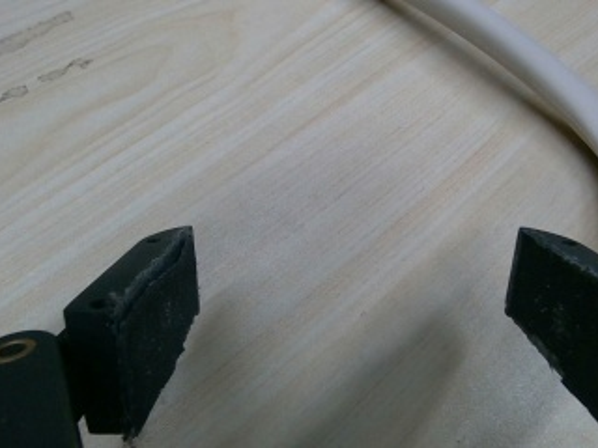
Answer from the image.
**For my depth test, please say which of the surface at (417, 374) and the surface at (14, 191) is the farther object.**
the surface at (14, 191)

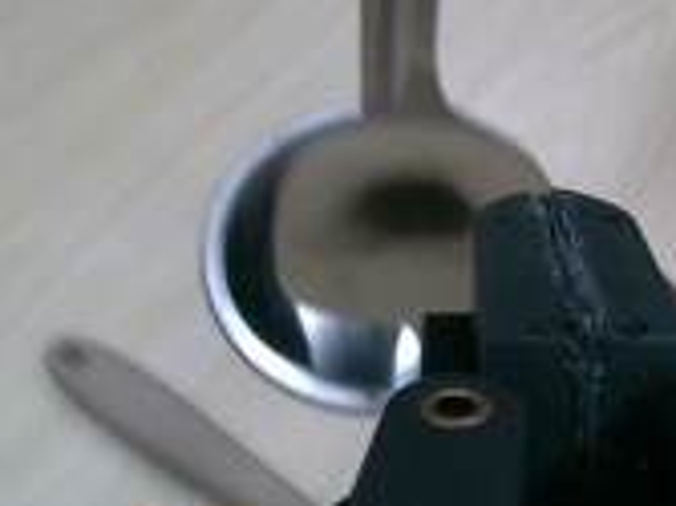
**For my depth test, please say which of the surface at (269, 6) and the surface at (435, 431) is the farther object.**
the surface at (269, 6)

